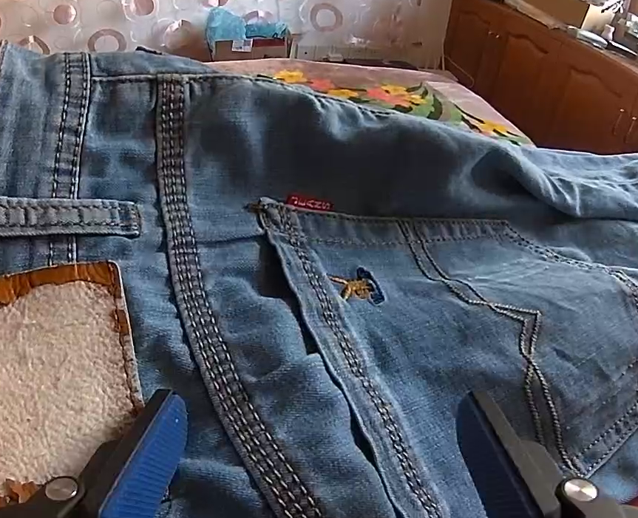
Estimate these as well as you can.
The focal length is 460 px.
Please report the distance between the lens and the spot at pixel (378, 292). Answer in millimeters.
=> 166 millimeters
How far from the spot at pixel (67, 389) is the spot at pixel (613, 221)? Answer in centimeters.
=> 30.4 centimeters
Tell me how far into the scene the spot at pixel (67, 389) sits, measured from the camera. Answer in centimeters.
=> 9.9 centimeters
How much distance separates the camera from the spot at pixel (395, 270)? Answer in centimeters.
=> 17.8 centimeters
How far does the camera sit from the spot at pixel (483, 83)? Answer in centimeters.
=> 176.6 centimeters
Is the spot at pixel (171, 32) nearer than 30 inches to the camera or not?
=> nope
